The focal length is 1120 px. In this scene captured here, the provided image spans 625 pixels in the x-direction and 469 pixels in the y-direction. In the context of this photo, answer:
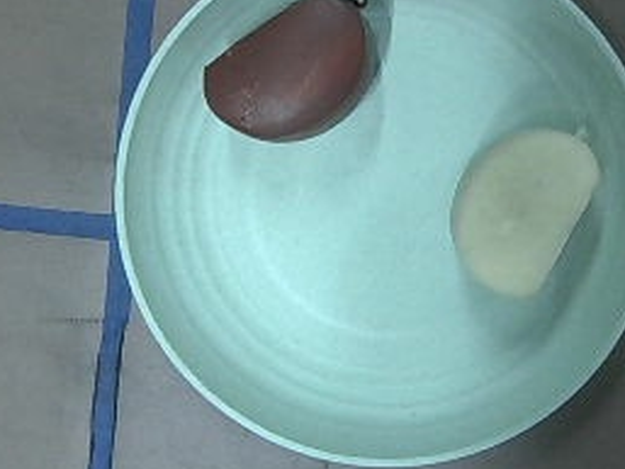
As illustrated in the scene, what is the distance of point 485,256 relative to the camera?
0.40 metres

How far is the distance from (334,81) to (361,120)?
0.04 m

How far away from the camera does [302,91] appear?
399 millimetres

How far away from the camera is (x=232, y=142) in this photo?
17.37 inches

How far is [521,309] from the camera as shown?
17.24 inches

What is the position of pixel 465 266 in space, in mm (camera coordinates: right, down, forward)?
(56, 12, 409)

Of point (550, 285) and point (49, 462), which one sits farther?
point (49, 462)

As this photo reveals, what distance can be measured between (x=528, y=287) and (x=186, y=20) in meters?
0.16

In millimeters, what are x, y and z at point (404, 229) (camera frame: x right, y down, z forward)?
(36, -2, 441)

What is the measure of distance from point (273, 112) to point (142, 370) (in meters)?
0.13

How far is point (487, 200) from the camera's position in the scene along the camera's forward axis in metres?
0.41

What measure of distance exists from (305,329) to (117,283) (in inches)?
3.03

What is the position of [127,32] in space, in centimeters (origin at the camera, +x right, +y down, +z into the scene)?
(-7.1, -7.9, 44.5)

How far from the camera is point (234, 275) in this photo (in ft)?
1.48

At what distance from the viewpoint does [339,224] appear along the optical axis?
44.4 centimetres

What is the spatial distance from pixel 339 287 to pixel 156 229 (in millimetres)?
74

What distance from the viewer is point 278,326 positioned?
45.2 cm

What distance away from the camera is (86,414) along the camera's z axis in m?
0.47
